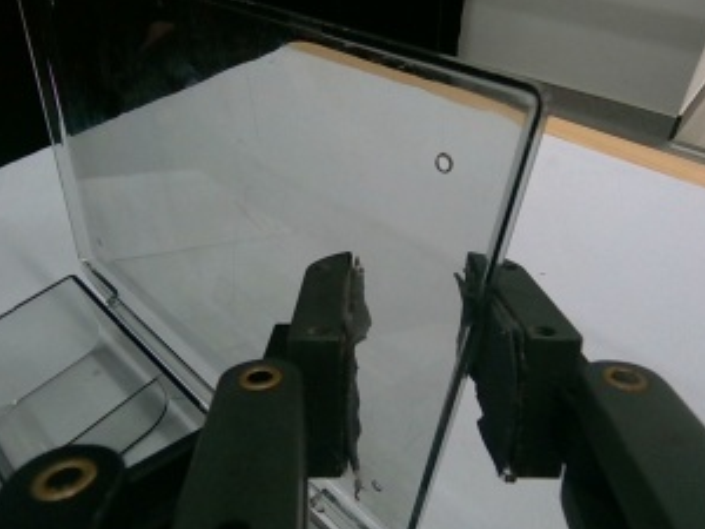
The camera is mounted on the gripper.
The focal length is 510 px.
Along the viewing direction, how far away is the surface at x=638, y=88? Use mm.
Its depth is about 1423 millimeters.
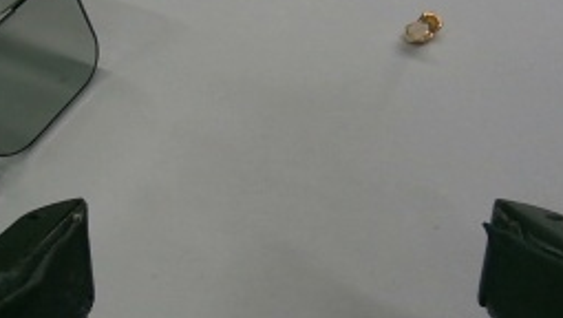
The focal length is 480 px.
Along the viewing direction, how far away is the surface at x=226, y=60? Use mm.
Its depth is about 192 millimeters.
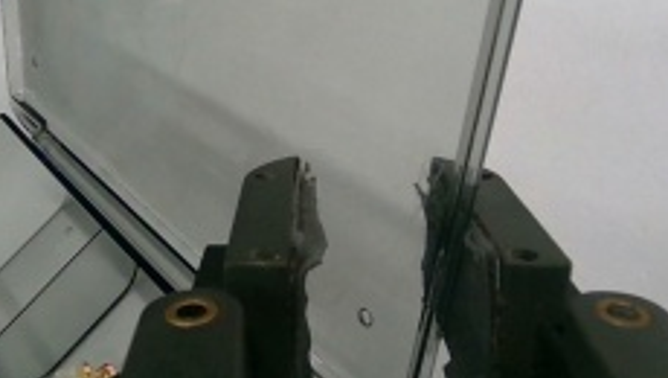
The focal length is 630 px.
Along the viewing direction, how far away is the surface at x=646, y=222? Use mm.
Its depth is about 154 millimeters.
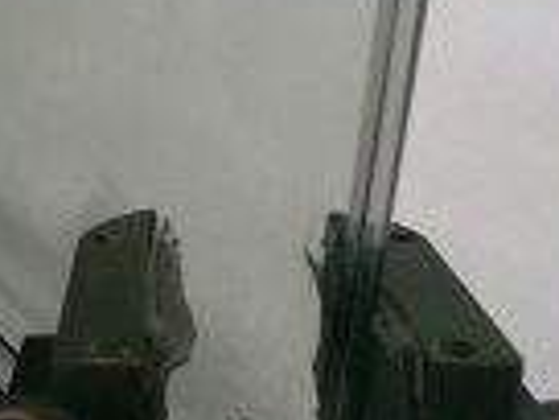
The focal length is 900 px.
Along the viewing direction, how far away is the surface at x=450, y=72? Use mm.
Its depth is about 221 millimeters.
